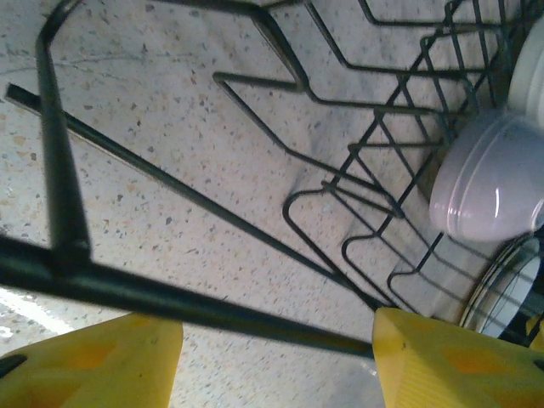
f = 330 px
From this vantage point, how far off is the lavender bowl @ (x=484, y=182) in m? 0.240 meters from the camera.
The lavender bowl @ (x=484, y=182) sits on which side of the fingers, left or right? My answer: right.
